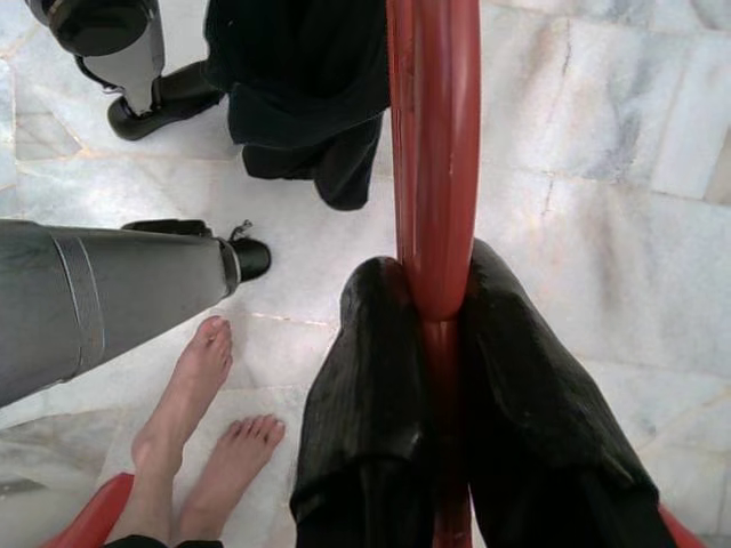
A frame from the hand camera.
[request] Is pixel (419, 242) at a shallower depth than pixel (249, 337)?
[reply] yes
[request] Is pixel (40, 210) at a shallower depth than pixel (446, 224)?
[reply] no
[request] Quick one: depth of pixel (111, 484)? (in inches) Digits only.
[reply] 28.6
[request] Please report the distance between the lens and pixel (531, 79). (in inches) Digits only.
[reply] 31.1
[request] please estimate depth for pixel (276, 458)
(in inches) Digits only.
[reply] 30.7
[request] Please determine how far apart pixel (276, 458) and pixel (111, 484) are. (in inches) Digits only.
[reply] 10.2
